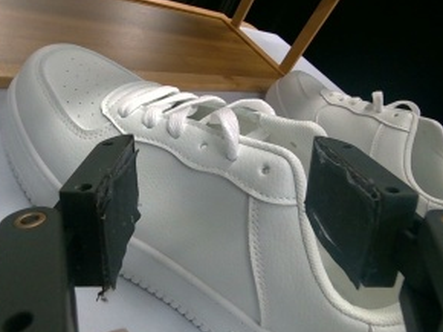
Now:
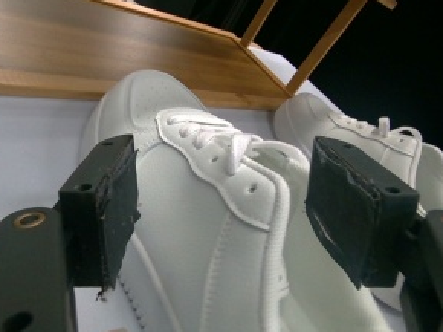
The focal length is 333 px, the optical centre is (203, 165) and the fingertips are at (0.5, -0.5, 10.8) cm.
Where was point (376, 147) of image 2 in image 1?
[369, 124]
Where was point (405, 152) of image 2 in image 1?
[400, 127]
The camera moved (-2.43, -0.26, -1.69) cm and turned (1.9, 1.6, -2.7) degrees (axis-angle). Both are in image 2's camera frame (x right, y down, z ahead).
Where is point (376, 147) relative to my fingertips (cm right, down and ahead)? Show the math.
Match in image 1: (369, 124)
Lens distortion: small
Without the rotation = (369, 124) rotated by (-1.9, -1.6, 2.7) degrees = (359, 143)
Disparity in x = 359 - 376 = -17 px
Pixels from centre = 359 - 203 = 156 px
Depth = (focal length * move right - pixels from centre * move ahead) / disparity = (333 * (-2.43) - 156 * (-1.69)) / (-17) = (-809.19 - (-263.64)) / (-17) = -545.55 / (-17) = 32.1 cm
Right of the camera = (x - centre x) * depth / focal length = (376 - 203) * 32.1 / 333 = 16.7 cm
Down from the camera = (y - centre y) * depth / focal length = (147 - 165) * 32.1 / 333 = -1.7 cm
Offset = (right, down, depth) - fingertips = (16.7, -1.7, 32.1) - (0.5, -0.5, 10.8) = (16.2, -1.2, 21.3) cm
Between the fingers? no
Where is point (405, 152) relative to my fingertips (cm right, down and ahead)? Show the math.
Match in image 1: (400, 127)
Lens distortion: small
Without the rotation = (400, 127) rotated by (-1.9, -1.6, 2.7) degrees = (388, 148)
Disparity in x = 388 - 405 = -17 px
Pixels from centre = 388 - 203 = 185 px
Depth = (focal length * move right - pixels from centre * move ahead) / disparity = (333 * (-2.43) - 185 * (-1.69)) / (-17) = (-809.19 - (-312.65)) / (-17) = -496.54 / (-17) = 29.2 cm
Right of the camera: about 17.9 cm
Down from the camera: about -1.2 cm
Offset = (right, down, depth) - fingertips = (17.9, -1.2, 29.2) - (0.5, -0.5, 10.8) = (17.4, -0.7, 18.4) cm
Between the fingers? no
